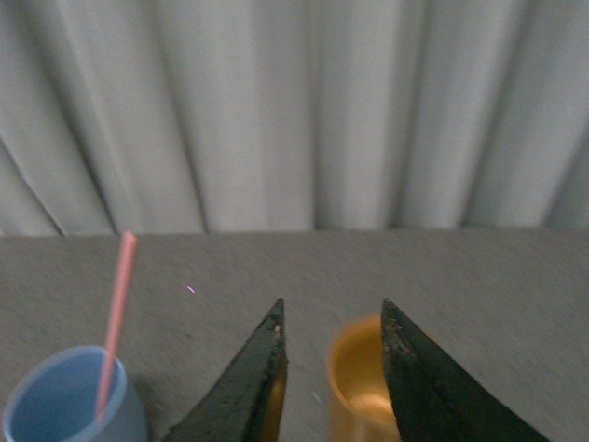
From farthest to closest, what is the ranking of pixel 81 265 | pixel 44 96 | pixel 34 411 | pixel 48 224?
pixel 48 224
pixel 81 265
pixel 44 96
pixel 34 411

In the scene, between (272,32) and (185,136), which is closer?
(272,32)

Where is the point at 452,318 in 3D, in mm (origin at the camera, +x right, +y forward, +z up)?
(186, 434, -115)

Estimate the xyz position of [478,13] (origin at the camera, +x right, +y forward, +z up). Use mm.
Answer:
(205, 411, 231)

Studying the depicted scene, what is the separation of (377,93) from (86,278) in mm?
458

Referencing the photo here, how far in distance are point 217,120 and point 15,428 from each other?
0.368 meters

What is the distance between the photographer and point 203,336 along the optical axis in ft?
1.390

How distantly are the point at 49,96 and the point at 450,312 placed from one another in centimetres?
55.9

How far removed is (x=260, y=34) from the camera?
0.398m

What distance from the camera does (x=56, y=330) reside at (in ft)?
1.445

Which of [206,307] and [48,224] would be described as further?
[48,224]

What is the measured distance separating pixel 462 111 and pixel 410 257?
0.204 meters

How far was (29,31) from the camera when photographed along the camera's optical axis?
425 mm

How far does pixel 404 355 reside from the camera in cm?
8.0

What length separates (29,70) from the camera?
1.431ft

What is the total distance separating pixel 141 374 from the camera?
386 mm

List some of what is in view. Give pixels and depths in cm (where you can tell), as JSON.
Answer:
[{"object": "holder", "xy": [360, 384]}, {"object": "cup", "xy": [75, 398], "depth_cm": 29.4}]

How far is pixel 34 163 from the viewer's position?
19.64 inches
